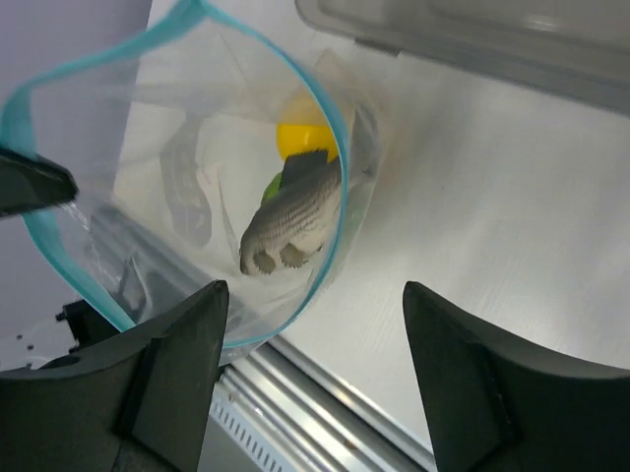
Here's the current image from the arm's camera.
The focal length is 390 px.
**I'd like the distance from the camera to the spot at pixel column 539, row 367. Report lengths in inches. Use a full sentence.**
From the lens, the spot at pixel column 539, row 367 is about 2.6 inches away.

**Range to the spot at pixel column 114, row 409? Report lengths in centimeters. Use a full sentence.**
From the lens, the spot at pixel column 114, row 409 is about 6.8 centimeters away.

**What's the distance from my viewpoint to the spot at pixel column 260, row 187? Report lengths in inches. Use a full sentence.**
From the lens, the spot at pixel column 260, row 187 is about 17.9 inches away.

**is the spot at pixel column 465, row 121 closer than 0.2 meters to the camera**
No.

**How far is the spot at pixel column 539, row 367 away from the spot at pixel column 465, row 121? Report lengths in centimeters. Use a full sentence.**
A straight line from the spot at pixel column 539, row 367 to the spot at pixel column 465, row 121 would be 29.3 centimeters long.

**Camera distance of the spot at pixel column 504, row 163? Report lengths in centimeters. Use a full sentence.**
The camera is separated from the spot at pixel column 504, row 163 by 30.3 centimeters.

